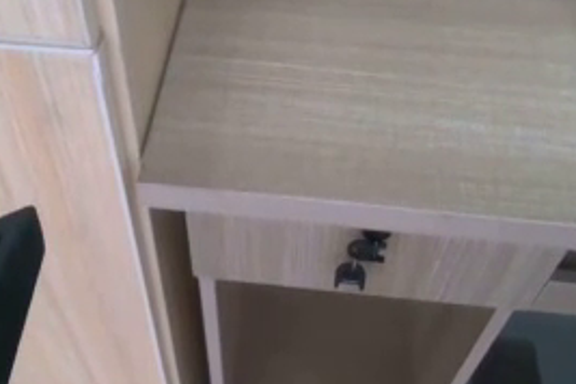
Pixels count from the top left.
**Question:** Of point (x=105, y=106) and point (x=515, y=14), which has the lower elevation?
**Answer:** It's point (x=515, y=14).

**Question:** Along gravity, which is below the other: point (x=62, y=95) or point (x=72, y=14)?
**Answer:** Point (x=62, y=95) is lower.

